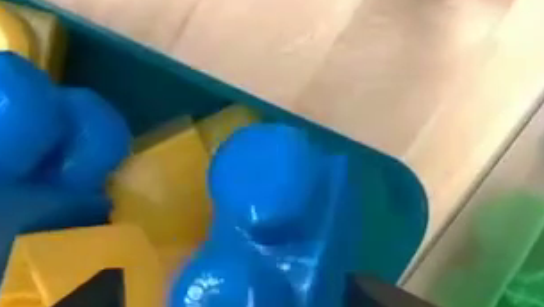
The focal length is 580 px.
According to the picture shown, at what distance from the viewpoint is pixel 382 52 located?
219 mm

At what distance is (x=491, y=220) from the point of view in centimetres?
23.4

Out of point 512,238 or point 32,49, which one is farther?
point 512,238

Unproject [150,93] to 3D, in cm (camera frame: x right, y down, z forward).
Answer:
(-4.4, -2.1, 20.4)

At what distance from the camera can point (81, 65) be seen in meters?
0.196

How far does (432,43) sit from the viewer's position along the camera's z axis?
0.729 ft

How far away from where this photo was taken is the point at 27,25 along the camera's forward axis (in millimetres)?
146

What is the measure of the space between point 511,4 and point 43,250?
0.182 m

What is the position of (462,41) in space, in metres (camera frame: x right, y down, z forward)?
(0.066, -0.039, 0.224)

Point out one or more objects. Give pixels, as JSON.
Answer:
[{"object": "blue two-stud block", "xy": [247, 266]}]

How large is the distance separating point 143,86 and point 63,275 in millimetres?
89

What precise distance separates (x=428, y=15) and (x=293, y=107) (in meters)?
0.057

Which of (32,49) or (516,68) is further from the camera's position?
(516,68)

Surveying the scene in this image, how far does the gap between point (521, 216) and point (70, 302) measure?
7.43 inches

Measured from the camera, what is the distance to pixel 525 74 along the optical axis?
0.231 m

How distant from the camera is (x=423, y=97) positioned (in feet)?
0.744

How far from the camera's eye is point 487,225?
0.234 metres
